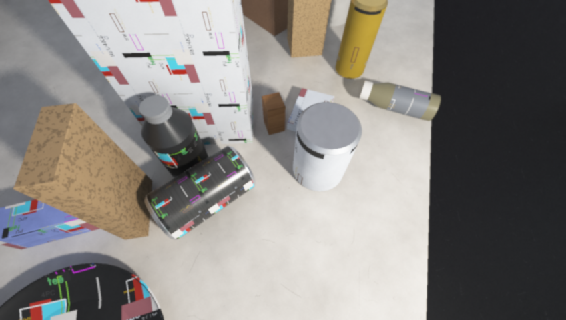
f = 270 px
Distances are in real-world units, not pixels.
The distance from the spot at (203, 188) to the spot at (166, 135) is 7.3 centimeters.
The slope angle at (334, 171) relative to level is 90°.
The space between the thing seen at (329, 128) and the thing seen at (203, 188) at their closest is 5.8 centimeters.
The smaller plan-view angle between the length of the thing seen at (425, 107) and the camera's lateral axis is 20°.
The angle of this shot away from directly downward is 29°.
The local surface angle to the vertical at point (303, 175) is 0°.
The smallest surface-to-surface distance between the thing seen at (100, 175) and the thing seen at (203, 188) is 1.2 centimeters.
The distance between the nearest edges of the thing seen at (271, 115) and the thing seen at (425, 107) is 13.6 centimeters.
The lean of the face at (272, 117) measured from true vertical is 0°.
